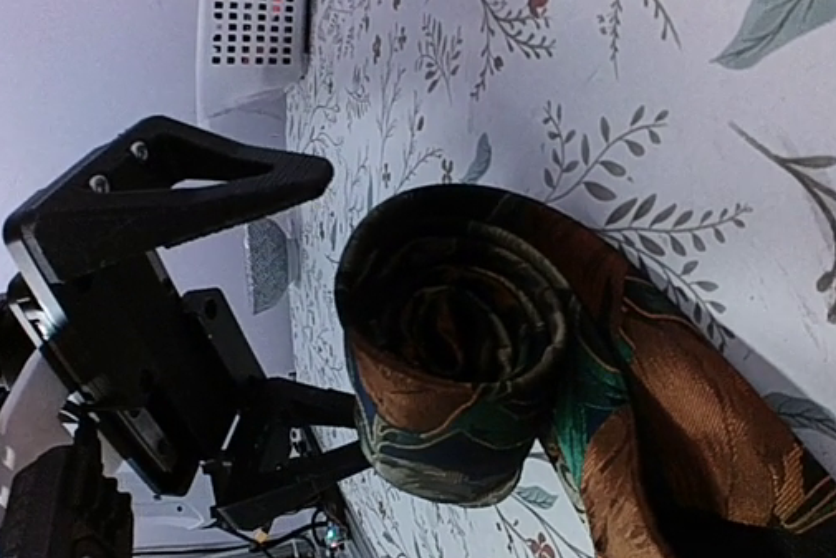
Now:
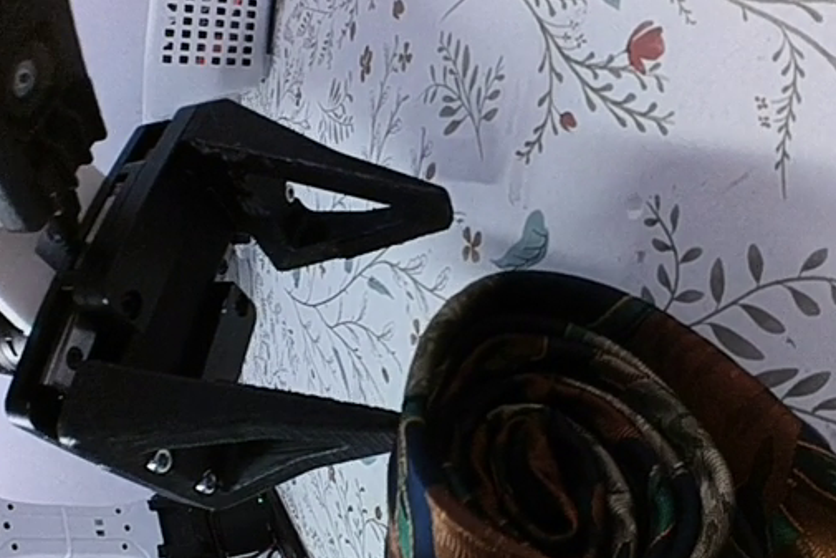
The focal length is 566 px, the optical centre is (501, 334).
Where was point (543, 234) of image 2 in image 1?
[488, 149]
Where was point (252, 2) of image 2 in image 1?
[289, 8]
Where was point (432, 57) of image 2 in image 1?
[419, 35]
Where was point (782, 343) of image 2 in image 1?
[625, 182]
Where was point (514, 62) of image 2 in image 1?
[467, 28]
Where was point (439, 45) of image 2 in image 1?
[423, 25]
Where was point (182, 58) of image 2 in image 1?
[230, 59]
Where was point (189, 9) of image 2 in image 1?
[233, 16]
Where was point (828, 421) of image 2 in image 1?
[660, 231]
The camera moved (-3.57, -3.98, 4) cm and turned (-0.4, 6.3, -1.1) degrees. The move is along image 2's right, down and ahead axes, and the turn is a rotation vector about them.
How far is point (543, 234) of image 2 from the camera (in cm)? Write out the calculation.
In image 1: (488, 149)
Lens distortion: small
Without the rotation = (488, 149) rotated by (0.4, -6.3, 1.1) degrees = (429, 142)
Shift in x = 429 − 543 = -114 px
Pixels from centre = 429 − 501 = -72 px
Depth = (focal length × move right − pixels from centre × move ahead) ÷ shift = (566 × (-3.57) − (-72) × 4) ÷ (-114) = (-2020.62 − (-288)) ÷ (-114) = -1732.62 ÷ (-114) = 15.2 cm
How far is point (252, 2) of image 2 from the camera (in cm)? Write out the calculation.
In image 1: (289, 8)
Lens distortion: too large to triangulate
Estimated depth ≈ 37.9 cm
